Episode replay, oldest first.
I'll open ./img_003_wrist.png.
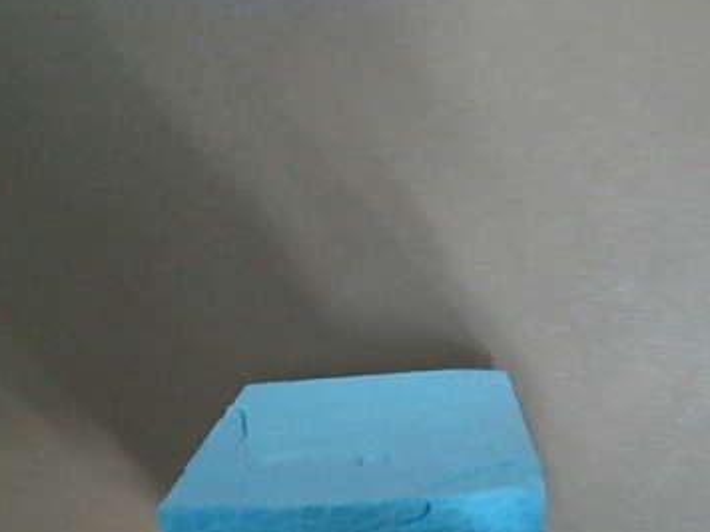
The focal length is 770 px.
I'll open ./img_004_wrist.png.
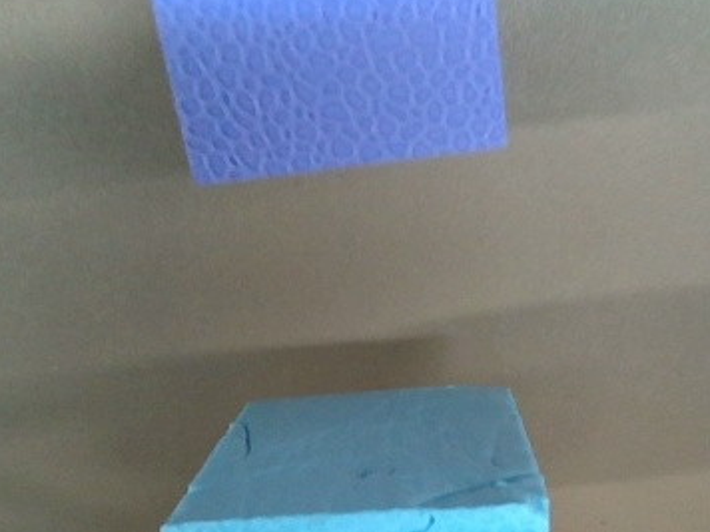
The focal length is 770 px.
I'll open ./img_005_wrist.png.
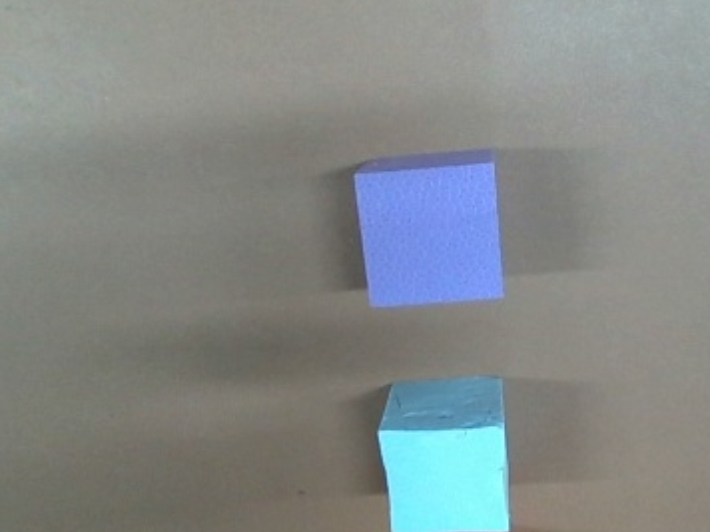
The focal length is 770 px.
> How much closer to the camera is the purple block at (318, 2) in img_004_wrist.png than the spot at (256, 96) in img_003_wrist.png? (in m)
0.042 m.
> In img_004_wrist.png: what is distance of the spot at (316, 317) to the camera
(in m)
About 0.223 m.
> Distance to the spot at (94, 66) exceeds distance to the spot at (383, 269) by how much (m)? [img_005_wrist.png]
About 0.065 m.
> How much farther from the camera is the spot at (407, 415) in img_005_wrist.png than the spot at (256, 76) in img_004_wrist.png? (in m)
0.241 m.
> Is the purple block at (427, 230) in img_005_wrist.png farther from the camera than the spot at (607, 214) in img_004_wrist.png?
Yes.
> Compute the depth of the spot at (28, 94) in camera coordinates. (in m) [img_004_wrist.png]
About 0.209 m.
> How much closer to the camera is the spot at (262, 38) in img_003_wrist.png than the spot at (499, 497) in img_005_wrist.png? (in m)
0.189 m.
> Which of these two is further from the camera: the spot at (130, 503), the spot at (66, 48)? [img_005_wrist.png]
The spot at (130, 503).
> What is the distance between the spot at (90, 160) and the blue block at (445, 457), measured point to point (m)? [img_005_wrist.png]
About 0.238 m.
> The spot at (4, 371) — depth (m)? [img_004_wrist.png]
About 0.236 m.
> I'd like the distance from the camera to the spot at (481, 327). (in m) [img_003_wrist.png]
About 0.177 m.
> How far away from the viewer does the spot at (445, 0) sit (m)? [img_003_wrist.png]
About 0.169 m.
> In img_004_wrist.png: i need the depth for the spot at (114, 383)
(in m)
About 0.235 m.
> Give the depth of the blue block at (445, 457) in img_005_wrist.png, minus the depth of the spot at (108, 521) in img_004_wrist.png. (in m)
0.111 m.
